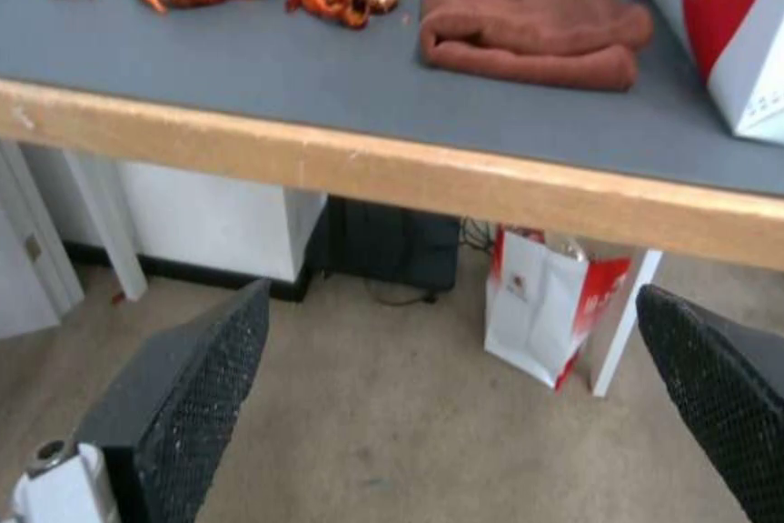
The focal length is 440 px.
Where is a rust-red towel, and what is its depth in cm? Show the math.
Position in the image: (523, 15)
Edge pixels: (423, 2), (651, 24)
Apparent span = √((651 - 423)² + (24 - 2)²) = 229 px
Real span ≈ 16.0 cm
Depth = focal length · real span / apparent span = 440 · 16.0 / 229 = 30.7 cm
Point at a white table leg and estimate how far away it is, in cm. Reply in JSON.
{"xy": [614, 328], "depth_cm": 100.3}
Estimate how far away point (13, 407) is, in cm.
103.7
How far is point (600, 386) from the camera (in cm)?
108.2
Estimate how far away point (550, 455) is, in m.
1.007
